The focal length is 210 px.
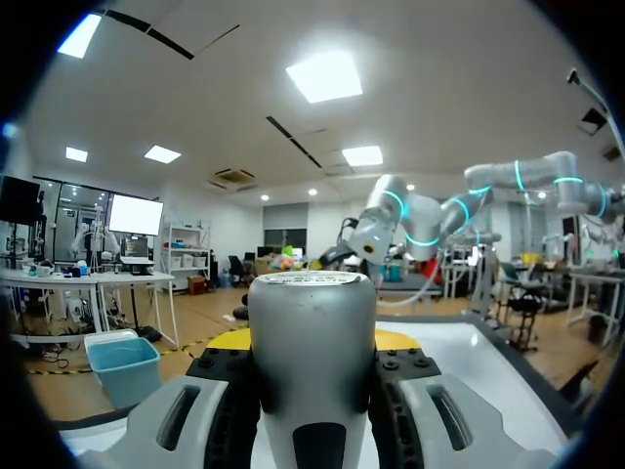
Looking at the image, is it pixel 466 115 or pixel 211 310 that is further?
pixel 211 310

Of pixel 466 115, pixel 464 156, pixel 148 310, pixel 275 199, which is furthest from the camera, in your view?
pixel 275 199

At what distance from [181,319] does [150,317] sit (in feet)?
1.651

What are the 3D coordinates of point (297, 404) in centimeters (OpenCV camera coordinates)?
(-0.8, 6.2, 6.1)

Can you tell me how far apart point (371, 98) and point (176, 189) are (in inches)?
175.36

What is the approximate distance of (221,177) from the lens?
13.122ft

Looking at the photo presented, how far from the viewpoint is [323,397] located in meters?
0.061

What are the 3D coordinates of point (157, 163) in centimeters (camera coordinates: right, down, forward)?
(-308.5, -151.1, 290.3)

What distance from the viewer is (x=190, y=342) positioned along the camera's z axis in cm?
170.5

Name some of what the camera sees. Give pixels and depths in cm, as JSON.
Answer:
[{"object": "probe", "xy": [312, 322], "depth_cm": 6.2}]

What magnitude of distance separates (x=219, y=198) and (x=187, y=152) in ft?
7.409

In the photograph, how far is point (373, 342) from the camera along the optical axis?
0.074m

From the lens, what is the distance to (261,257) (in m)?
5.589

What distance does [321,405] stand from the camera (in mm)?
60

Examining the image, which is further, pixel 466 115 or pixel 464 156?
pixel 464 156

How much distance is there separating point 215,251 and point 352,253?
5185 millimetres

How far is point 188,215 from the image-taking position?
4.253 m

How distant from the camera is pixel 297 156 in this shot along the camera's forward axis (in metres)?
3.310
